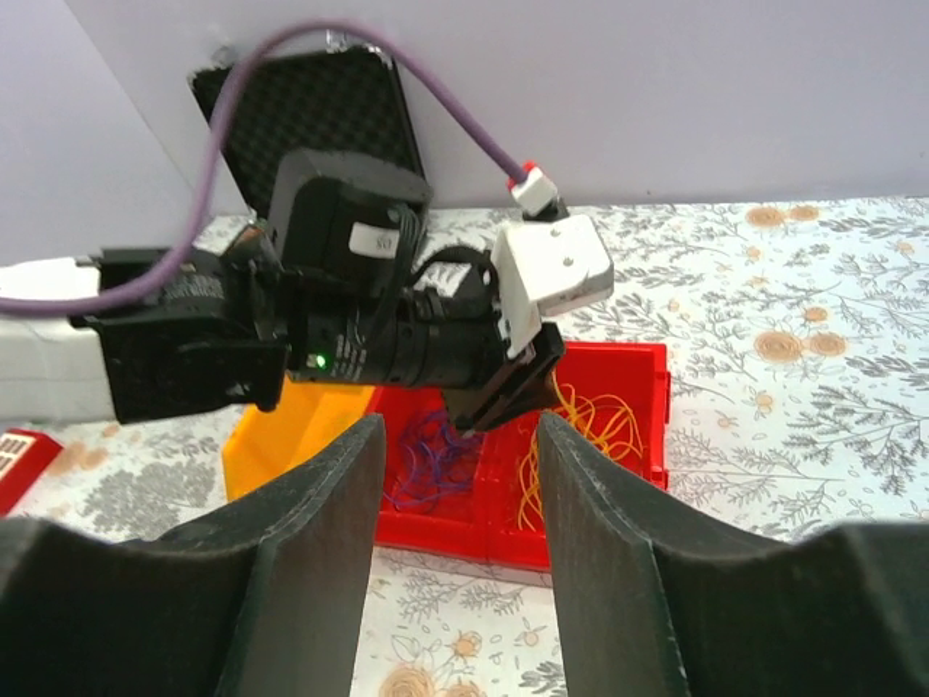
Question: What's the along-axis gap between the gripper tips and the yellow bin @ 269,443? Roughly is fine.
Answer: 20 centimetres

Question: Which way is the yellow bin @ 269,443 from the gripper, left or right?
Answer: left

